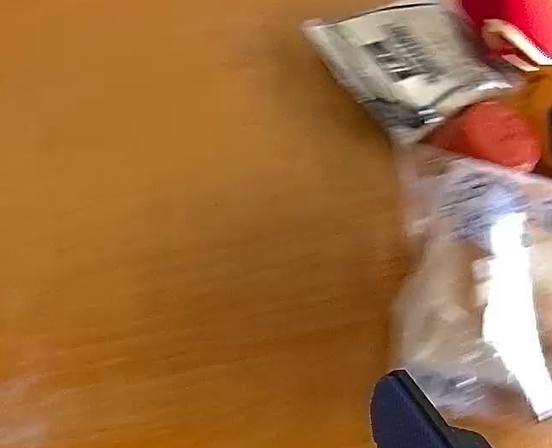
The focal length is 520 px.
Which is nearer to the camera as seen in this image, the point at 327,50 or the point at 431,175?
the point at 431,175

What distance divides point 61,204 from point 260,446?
0.120 meters

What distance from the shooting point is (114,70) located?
23.1cm

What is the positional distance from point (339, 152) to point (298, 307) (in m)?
0.073

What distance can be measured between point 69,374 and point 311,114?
0.494 feet

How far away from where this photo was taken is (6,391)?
15.9cm

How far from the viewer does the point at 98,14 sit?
248 mm

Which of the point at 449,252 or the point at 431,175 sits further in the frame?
the point at 431,175

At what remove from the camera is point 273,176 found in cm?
21.7

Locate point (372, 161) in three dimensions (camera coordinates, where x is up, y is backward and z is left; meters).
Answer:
(0.027, -0.229, -0.043)

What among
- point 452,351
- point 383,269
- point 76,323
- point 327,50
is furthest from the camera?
point 327,50

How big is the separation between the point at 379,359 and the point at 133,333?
90 millimetres

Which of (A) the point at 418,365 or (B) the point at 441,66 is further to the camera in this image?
(B) the point at 441,66

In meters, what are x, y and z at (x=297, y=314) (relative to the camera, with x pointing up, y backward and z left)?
(-0.033, -0.191, -0.008)

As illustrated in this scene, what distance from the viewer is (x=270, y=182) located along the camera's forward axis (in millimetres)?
215

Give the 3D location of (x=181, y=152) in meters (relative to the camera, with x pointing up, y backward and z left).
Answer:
(0.030, -0.215, 0.039)

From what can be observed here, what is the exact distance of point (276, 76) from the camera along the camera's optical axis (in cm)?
24.3

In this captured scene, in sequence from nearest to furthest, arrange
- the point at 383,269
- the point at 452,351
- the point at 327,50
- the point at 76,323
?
1. the point at 452,351
2. the point at 76,323
3. the point at 383,269
4. the point at 327,50

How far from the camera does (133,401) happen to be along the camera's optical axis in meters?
0.167

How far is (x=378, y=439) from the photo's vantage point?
0.351 ft

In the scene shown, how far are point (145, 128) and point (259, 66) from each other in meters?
0.065

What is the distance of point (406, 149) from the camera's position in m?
0.226

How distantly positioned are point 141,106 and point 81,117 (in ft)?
0.089
